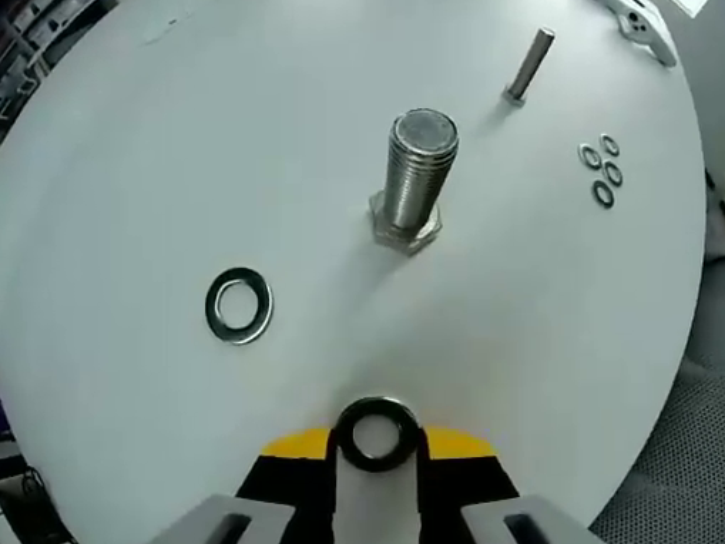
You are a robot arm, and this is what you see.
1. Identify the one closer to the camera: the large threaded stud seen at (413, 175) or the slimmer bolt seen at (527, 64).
large threaded stud
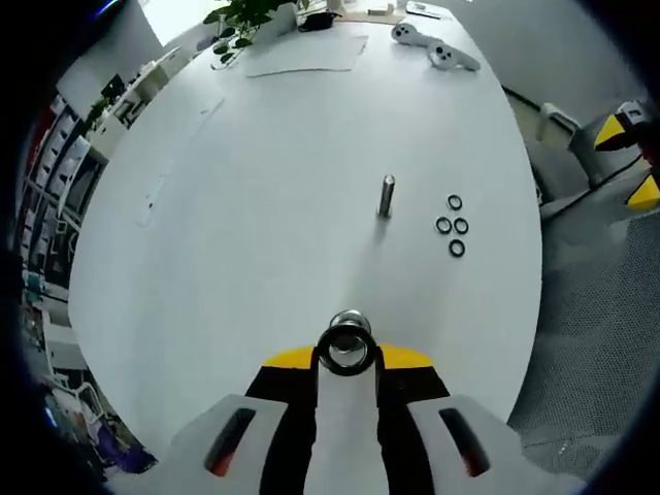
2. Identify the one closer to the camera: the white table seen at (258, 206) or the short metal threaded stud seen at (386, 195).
short metal threaded stud
